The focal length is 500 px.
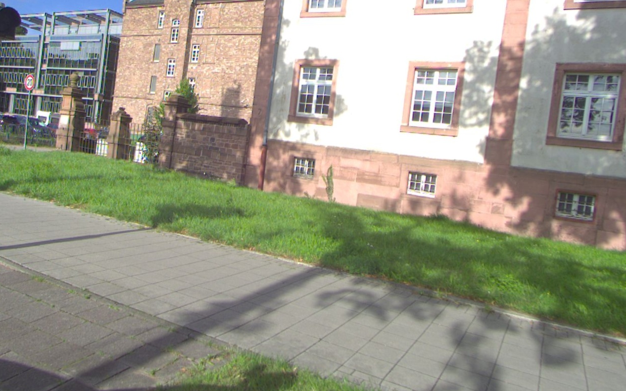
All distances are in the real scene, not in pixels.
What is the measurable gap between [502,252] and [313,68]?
9.96 m

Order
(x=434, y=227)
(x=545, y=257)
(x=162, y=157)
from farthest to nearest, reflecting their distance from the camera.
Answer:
(x=162, y=157)
(x=434, y=227)
(x=545, y=257)

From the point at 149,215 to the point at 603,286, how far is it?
6416 millimetres

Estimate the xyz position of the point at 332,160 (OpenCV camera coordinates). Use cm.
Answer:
(58, -105, 1566)

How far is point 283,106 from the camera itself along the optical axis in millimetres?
16480

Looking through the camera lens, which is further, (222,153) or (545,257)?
(222,153)

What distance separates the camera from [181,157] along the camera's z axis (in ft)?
59.2

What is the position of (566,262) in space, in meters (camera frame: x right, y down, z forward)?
(3.80, 0.97, 8.03)

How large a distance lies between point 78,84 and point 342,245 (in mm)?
18513

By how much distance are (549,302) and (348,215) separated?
16.5 ft

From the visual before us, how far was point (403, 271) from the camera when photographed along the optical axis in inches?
249

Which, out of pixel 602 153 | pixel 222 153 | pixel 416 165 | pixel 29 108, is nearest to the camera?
pixel 602 153

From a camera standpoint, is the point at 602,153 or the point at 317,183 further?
the point at 317,183

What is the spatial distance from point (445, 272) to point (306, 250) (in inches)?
70.6

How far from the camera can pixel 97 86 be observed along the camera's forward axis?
2507 inches

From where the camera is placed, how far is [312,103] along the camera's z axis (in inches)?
776

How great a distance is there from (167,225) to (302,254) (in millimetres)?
2234

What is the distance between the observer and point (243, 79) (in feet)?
175

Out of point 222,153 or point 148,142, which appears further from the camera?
point 148,142

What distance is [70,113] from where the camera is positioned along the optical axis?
20.7m

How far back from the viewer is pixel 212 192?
37.9 ft

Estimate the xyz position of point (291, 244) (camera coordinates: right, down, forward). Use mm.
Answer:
(-310, 652, 7034)

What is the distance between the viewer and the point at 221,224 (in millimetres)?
7543
